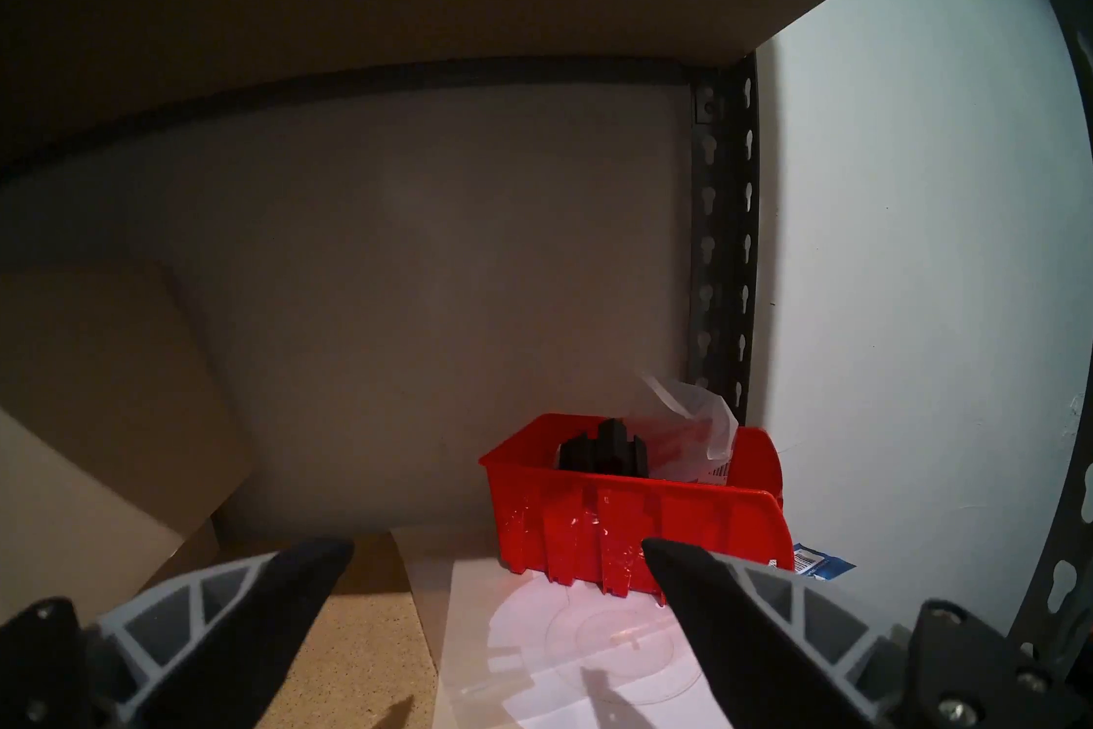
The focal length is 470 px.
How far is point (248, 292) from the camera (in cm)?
36.7
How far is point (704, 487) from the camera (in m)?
0.212
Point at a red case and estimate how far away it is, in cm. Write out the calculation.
Position in the image: (568, 526)
Edge pixels: (492, 500), (784, 521)
Apparent size = sqrt((784 - 492)^2 + (521 - 500)^2) = 293 px
True size: about 14.5 cm
Distance = focal length * true size / apparent size = 470 * 14.5 / 293 = 23.3 cm
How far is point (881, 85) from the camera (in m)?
0.333
